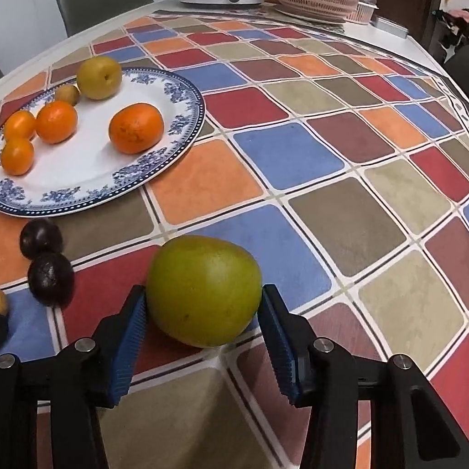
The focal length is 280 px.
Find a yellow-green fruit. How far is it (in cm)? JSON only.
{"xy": [203, 284], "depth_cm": 9.7}
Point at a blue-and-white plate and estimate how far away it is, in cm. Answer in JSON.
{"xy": [76, 174], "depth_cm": 19.7}
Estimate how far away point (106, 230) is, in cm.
16.9
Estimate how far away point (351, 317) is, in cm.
13.0
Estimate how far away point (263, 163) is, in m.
0.20
